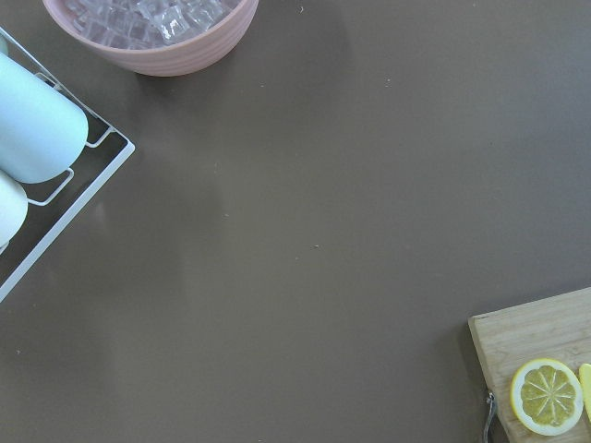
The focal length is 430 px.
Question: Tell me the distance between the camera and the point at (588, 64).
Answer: 0.431 m.

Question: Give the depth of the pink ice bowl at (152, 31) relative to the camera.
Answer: 0.383 m.

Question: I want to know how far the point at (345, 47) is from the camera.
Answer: 0.444 m.

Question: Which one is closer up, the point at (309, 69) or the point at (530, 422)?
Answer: The point at (530, 422).

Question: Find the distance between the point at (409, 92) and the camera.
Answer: 0.430 m.

